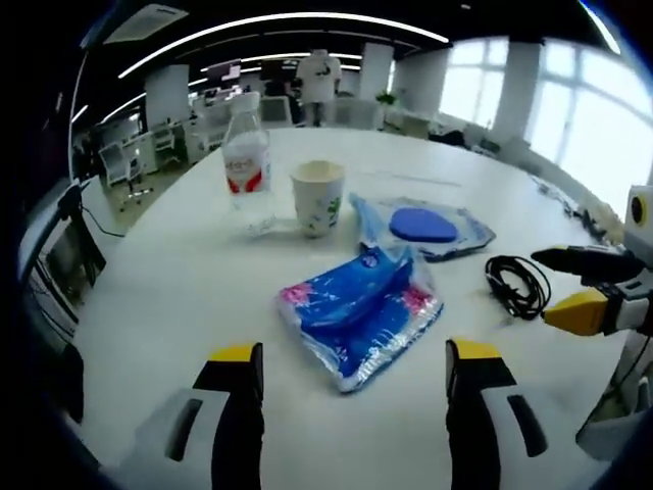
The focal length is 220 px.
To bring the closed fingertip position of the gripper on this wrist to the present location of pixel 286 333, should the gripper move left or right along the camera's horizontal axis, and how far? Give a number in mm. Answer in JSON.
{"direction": "left", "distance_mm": 51}

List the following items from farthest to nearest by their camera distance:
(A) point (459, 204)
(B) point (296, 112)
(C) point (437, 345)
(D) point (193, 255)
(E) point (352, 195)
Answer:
(B) point (296, 112) > (A) point (459, 204) > (E) point (352, 195) > (D) point (193, 255) > (C) point (437, 345)

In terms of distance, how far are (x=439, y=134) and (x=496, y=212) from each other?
2511 millimetres

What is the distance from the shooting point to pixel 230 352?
0.086m

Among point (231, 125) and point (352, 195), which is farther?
point (352, 195)

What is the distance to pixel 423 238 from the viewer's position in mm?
278

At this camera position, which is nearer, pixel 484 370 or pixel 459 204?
pixel 484 370

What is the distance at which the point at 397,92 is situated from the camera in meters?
4.443

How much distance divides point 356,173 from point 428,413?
0.449 meters

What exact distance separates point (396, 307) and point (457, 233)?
0.177 meters

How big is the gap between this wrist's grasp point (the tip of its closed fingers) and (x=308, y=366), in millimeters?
57

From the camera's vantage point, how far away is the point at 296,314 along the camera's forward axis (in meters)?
0.160

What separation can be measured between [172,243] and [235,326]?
183 mm

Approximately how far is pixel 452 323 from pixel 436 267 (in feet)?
0.257

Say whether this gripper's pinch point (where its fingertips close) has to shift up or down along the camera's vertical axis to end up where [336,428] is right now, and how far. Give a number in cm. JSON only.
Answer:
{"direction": "down", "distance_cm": 7.5}

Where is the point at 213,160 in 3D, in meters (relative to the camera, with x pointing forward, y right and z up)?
(0.500, -0.391, 0.265)

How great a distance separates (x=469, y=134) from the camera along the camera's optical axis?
2235 mm

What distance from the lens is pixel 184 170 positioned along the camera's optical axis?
213.8cm

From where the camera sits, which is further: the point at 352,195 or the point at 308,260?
the point at 352,195

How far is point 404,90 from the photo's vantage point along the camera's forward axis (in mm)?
4191

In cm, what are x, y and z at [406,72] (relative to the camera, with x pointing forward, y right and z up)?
(395.1, 146.1, 451.7)

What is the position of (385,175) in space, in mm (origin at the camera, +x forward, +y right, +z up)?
(466, 83, 174)

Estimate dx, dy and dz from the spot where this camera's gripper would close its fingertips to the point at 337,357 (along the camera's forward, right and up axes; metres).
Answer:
(0.024, -0.006, -0.028)

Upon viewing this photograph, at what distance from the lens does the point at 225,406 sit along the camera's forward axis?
52 mm

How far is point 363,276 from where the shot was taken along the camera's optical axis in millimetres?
222

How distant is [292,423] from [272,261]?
16.8 cm

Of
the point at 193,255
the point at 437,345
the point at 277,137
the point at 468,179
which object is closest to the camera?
the point at 437,345
